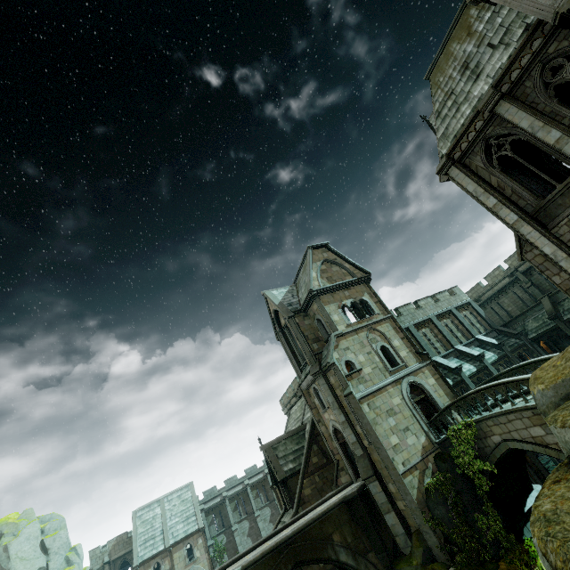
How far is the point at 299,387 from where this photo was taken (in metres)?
24.8

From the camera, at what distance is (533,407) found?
496 inches

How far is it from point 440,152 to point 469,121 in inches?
88.2

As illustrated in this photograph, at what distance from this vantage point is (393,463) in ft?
54.6

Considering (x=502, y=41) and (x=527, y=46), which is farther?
(x=502, y=41)

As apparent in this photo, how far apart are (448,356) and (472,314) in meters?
7.34

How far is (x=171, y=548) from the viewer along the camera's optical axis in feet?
122

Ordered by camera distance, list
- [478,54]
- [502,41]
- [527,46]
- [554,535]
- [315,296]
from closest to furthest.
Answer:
[554,535], [527,46], [502,41], [478,54], [315,296]

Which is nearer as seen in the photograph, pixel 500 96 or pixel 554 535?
pixel 554 535

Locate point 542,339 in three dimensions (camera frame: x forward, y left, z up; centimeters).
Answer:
(2656, -2403, -510)

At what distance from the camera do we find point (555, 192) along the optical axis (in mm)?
12758

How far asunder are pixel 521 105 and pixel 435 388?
17408 millimetres

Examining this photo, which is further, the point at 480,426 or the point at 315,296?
the point at 315,296

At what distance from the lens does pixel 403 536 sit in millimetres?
16328

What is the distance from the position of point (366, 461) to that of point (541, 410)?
14.2 meters

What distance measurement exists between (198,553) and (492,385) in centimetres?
4407

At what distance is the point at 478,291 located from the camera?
3475 centimetres

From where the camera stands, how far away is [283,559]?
15000mm

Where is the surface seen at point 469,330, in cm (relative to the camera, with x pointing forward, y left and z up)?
(2828, -1834, -455)

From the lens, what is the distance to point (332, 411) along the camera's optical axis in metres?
20.7

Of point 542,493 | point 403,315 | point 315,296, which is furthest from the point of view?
point 403,315

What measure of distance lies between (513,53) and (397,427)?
2038 centimetres

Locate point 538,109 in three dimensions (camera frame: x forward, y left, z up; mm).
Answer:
(12711, -11301, 7805)
